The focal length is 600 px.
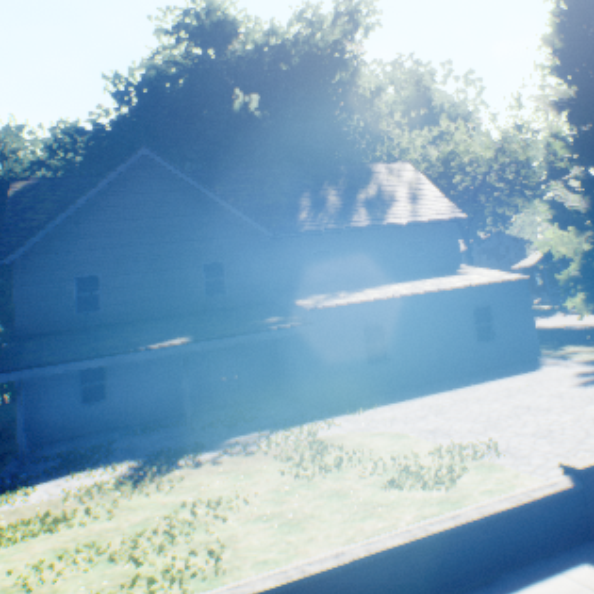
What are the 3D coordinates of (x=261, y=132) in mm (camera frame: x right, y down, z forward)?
(-2130, -10027, 35865)

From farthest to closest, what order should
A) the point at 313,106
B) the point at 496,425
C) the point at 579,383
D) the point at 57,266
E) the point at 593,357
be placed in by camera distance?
1. the point at 313,106
2. the point at 57,266
3. the point at 593,357
4. the point at 579,383
5. the point at 496,425

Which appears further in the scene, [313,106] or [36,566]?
[313,106]

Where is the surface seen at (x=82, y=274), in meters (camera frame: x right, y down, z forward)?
(-8.52, -1.16, 25.85)

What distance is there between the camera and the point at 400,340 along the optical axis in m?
24.1

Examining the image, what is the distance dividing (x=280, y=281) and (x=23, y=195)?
12363 millimetres

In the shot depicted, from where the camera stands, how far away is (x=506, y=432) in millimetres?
14628

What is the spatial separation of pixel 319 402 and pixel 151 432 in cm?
593

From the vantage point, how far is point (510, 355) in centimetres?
2547

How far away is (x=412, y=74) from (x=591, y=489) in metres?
62.1

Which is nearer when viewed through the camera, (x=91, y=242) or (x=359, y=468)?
(x=359, y=468)

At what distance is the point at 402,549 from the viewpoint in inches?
299

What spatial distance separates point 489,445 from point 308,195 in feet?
64.8

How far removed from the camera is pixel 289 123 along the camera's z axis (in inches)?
1384

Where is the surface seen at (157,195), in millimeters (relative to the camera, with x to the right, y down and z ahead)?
(-5956, -4580, 26737)

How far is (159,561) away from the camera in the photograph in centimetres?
1083

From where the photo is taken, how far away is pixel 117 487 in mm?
16110

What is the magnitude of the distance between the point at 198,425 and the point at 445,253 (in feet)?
48.5

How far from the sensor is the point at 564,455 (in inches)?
478

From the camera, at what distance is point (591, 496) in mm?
8314

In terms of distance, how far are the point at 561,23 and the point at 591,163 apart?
20.4 ft

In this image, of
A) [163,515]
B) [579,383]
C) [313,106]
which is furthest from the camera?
[313,106]

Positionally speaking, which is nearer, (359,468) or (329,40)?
(359,468)
